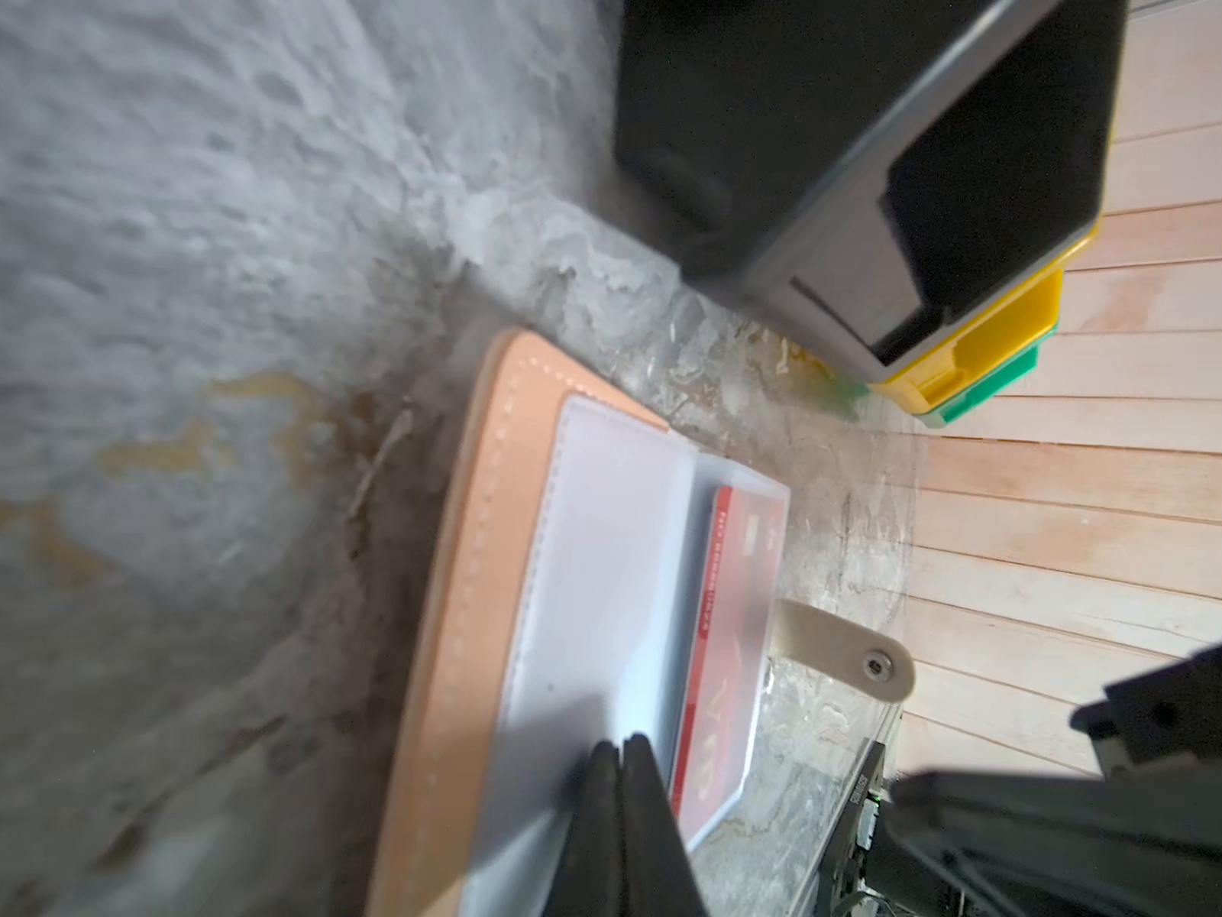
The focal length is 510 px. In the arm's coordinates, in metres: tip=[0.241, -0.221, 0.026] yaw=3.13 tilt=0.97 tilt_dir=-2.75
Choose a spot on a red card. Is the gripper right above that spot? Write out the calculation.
Red card: at (738, 584)
Spot straight below the gripper: (552, 738)
Gap right in the image ≈ 0.057 m
Gap up in the image ≈ 0.017 m
Image right, in the arm's axes = (cos(yaw), sin(yaw)) = (cos(3.13), sin(3.13)) = (-1.000, 0.012)
Image up, in the arm's axes = (-sin(yaw), cos(yaw)) = (-0.012, -1.000)
Move = gap right × image right + gap up × image up = 0.057 × (-1.000, 0.012) + 0.017 × (-0.012, -1.000) = (-0.057, -0.016) m
Goal = tip + move = (0.241, -0.221) + (-0.057, -0.016) = (0.184, -0.237) m
Distance to move = √((-0.057)² + (-0.016)²) = 0.059 m
Lined up (within 0.02 m)? 0.059 ≥ 0.02, so no
